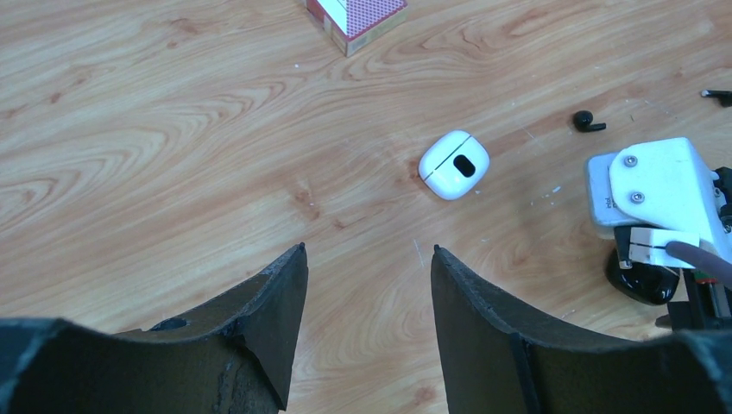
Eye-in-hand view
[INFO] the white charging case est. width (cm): 5.3
